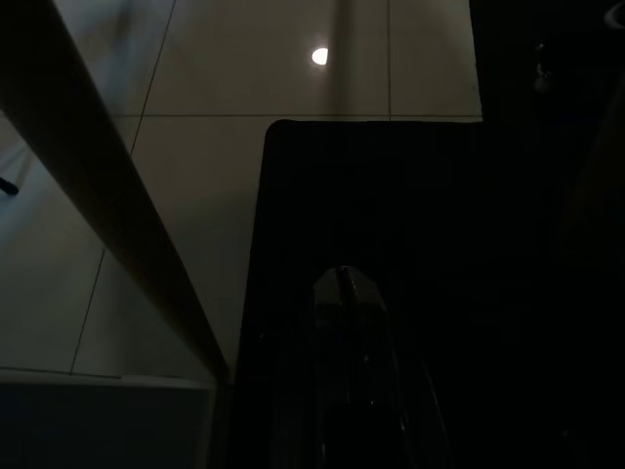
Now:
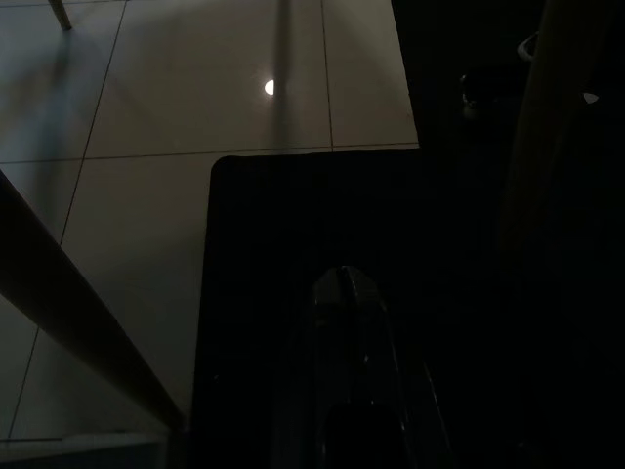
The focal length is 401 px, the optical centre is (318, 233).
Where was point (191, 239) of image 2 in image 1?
[243, 201]
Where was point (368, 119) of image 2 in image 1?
[429, 88]
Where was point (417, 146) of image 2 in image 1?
[480, 119]
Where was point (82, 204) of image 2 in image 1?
[140, 160]
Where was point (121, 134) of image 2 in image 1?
[179, 93]
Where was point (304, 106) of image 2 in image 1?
[362, 71]
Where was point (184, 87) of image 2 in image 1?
[241, 48]
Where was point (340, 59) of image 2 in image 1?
[403, 23]
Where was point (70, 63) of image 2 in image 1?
[132, 21]
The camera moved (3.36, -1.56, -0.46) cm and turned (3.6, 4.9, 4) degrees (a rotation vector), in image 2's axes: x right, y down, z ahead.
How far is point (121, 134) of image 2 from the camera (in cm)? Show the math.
Same point in image 1: (179, 93)
Lens distortion: small
With the camera's turn undone = (179, 93) rotated by (-3.6, -4.9, -4) degrees = (134, 128)
Shift in x = 134 − 121 = 13 px
Pixels from centre = 134 − 318 = -184 px
Depth = (focal length × move right − pixels from centre × move ahead) ÷ shift = (401 × 3.36 − (-184) × (-0.46)) ÷ 13 = (1347.36 − 84.64) ÷ 13 = 1262.72 ÷ 13 = 97.1 cm
